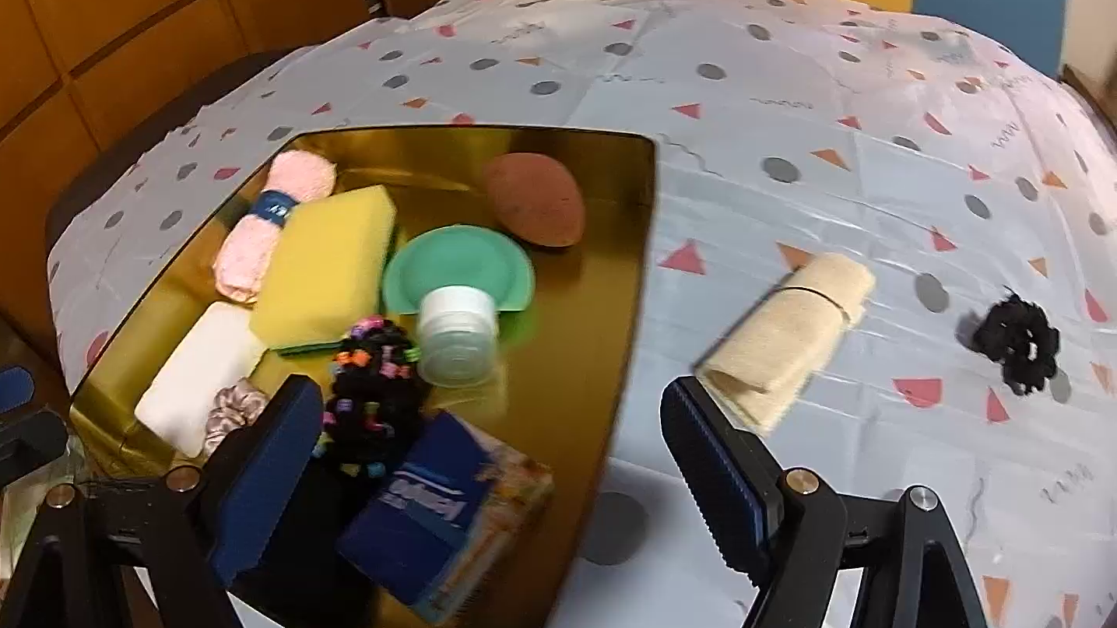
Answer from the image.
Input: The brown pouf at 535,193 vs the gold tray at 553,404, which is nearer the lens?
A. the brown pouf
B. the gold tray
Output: B
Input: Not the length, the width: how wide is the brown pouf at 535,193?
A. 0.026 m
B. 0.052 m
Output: B
